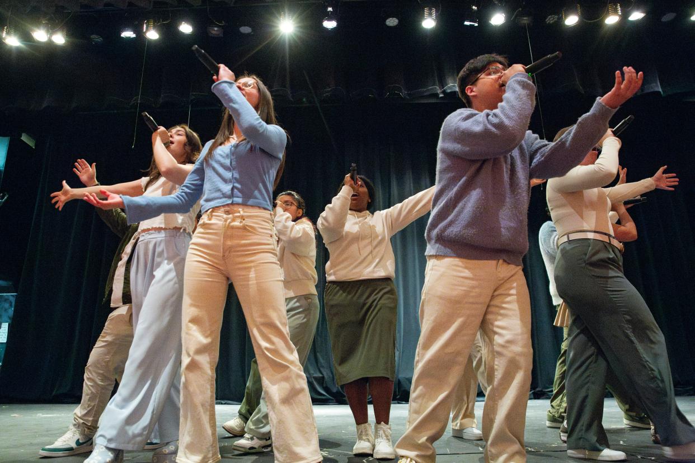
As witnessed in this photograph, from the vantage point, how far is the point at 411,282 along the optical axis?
19.4ft

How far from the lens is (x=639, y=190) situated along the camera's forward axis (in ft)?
8.65

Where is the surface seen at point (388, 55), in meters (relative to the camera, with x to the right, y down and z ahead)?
(0.46, -1.99, 5.45)

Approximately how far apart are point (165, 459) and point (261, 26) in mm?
4548

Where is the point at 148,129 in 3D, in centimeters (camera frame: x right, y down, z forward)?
(-272, -139, 655)

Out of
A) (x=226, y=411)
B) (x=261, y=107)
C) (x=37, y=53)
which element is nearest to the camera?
(x=261, y=107)

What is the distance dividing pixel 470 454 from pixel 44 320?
18.5 feet

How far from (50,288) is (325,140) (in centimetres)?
395

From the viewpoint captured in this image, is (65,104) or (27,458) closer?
(27,458)

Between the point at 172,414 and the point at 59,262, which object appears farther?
the point at 59,262

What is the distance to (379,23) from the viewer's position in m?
5.34

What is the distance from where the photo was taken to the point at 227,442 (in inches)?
102

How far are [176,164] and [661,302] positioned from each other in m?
5.94

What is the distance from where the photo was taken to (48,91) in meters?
5.49

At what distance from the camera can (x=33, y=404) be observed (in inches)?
214

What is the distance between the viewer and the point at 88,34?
532 cm

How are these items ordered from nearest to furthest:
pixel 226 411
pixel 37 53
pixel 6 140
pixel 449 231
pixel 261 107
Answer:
pixel 449 231
pixel 261 107
pixel 226 411
pixel 37 53
pixel 6 140

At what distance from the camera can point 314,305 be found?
2885mm

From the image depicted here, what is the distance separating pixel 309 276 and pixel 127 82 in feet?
13.3

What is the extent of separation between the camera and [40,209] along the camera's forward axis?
6.22 metres

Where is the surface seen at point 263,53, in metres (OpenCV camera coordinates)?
(-0.96, -2.03, 5.50)

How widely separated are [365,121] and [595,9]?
2930mm
